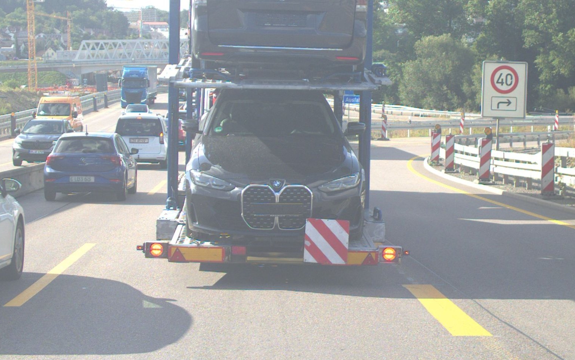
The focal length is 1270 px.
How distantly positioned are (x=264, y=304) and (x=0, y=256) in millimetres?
2432

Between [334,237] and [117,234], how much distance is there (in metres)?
6.98

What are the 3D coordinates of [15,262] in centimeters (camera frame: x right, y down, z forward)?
(-263, 79, 1228)

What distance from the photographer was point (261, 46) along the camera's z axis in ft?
42.1

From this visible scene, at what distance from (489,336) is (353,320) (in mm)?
1142

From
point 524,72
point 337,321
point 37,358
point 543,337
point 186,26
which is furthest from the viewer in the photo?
point 524,72

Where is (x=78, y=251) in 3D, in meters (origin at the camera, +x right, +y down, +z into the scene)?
(-2.65, 0.91, 16.17)

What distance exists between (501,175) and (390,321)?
23426 millimetres

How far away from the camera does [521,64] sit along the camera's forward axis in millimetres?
36060

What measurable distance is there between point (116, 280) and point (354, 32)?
354 cm

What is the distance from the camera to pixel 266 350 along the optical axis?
9.18m

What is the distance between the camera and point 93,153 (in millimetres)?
25728

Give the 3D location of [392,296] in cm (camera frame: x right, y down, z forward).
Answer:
(101, 111, 1226)

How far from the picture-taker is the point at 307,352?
9042 millimetres

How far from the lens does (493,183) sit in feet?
109

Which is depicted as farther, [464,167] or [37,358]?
[464,167]

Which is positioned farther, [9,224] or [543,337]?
[9,224]

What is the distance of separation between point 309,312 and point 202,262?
178cm

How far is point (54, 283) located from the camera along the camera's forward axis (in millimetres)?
12846

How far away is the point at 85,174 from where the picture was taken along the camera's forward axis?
25770 mm

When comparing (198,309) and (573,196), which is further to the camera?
(573,196)

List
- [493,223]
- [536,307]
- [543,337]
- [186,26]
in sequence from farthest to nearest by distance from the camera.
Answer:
[493,223]
[186,26]
[536,307]
[543,337]

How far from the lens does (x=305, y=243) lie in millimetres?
13938
